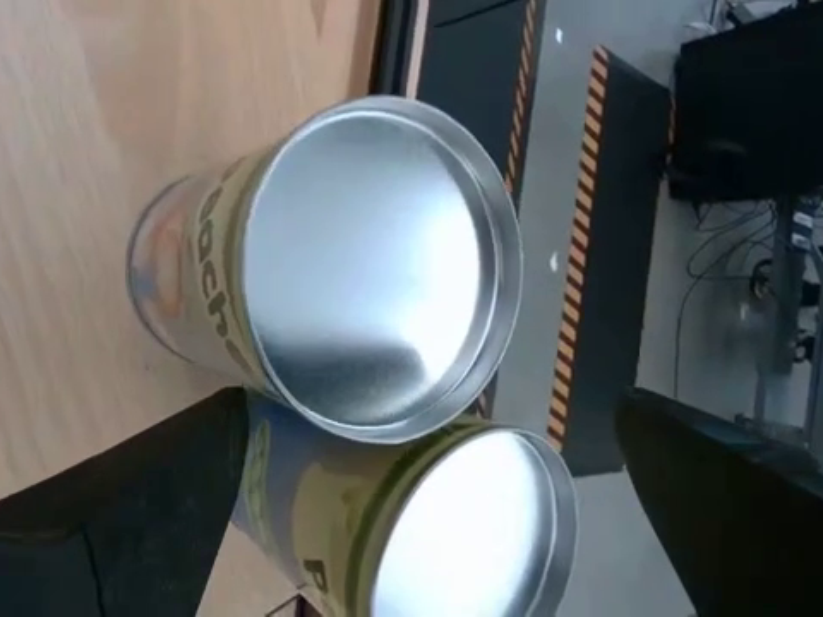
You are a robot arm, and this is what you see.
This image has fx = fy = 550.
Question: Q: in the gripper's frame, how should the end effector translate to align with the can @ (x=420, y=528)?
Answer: Left by 0.3 cm, then down by 3.3 cm.

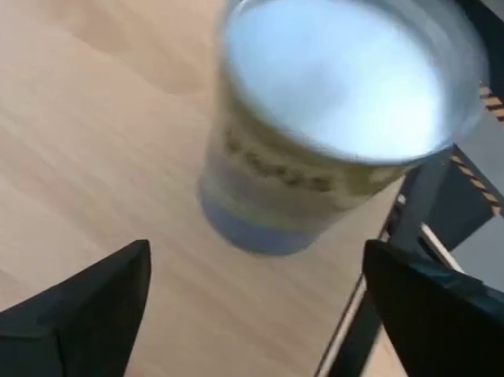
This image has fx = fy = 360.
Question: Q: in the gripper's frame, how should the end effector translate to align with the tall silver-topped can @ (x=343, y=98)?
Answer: Right by 2.2 cm, then up by 4.5 cm.

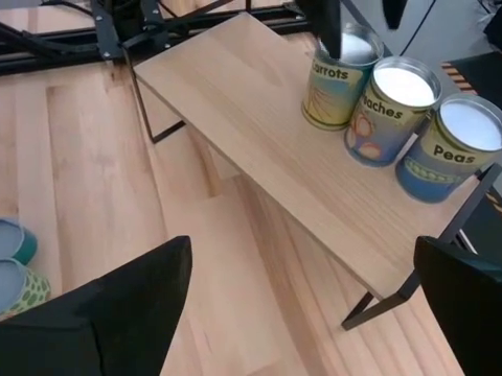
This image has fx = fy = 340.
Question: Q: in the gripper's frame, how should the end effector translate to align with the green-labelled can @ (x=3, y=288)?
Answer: Left by 30.7 cm, then down by 17.2 cm.

